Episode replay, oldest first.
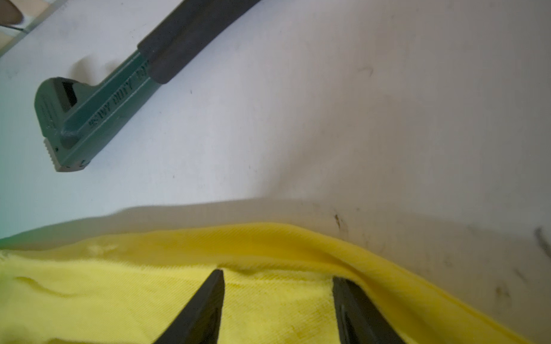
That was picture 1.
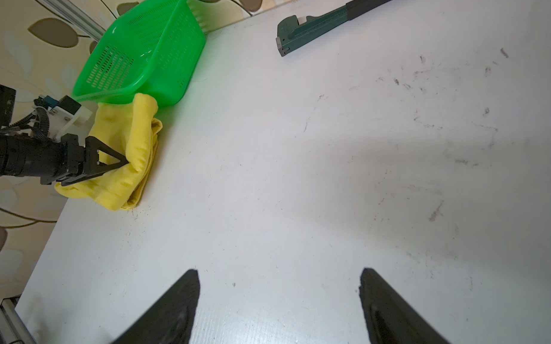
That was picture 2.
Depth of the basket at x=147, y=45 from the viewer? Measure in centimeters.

60.1 cm.

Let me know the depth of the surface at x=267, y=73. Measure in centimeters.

35.4 cm.

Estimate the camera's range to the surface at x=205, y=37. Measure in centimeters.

48.5 cm.

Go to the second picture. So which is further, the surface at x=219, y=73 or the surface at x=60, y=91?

The surface at x=60, y=91.

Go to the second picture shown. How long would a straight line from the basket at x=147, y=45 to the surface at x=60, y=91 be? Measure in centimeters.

27.5 cm.

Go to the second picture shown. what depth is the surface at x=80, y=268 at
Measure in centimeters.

42.0 cm.

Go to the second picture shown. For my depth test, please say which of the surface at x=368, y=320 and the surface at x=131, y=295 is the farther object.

The surface at x=131, y=295.

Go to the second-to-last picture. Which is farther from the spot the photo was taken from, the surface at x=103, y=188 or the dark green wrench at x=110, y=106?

The surface at x=103, y=188.

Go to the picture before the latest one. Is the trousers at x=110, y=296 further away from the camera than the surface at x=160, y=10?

Yes.

